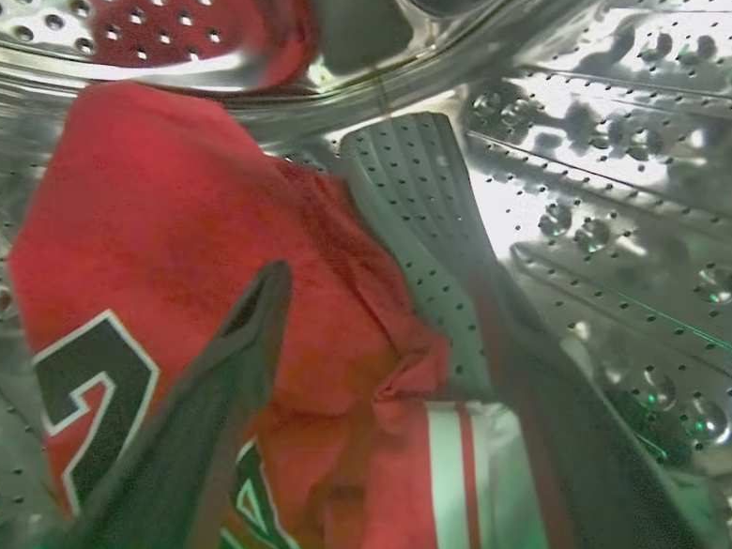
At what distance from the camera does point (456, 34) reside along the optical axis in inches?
10.09

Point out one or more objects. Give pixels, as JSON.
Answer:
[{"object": "red jersey", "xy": [169, 221]}]

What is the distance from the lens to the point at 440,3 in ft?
0.805

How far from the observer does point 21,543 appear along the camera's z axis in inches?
6.88

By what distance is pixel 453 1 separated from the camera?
24.4cm

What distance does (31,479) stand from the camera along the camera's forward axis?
0.602 ft
